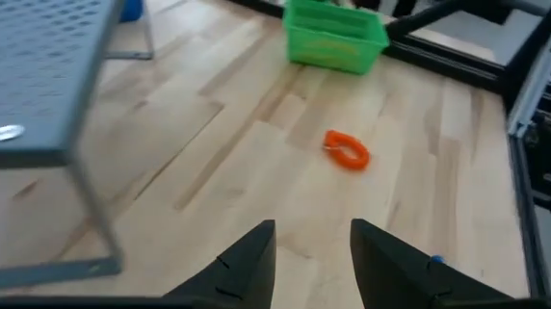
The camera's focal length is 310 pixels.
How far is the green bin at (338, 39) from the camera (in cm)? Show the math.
Real size ~ 14.4 cm
Opposite edges: (286, 28), (386, 46)
Size in pixels = sqrt((386 - 286)**2 + (46 - 28)**2) = 102 px
Depth = focal length * real size / size in pixels = 310 * 14.4 / 102 = 43.8 cm
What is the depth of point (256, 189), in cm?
30.8
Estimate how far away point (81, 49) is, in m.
0.174
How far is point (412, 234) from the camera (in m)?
0.308
